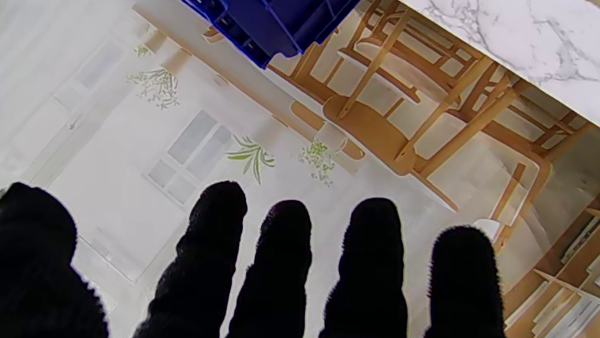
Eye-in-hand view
Is the separation between the spot at pixel (215, 153) and the camera under 170 centimeters? Write 1 for yes and 0 for no.
1

Straight-line distance, the spot at pixel (427, 254) to the spot at pixel (575, 123)?
29 centimeters

I wonder if the spot at pixel (133, 191) is further away from the camera than the spot at pixel (252, 5). Write 1 for yes and 0 for no.
1

What's the depth of the spot at pixel (318, 80) in this frame?
74 centimeters

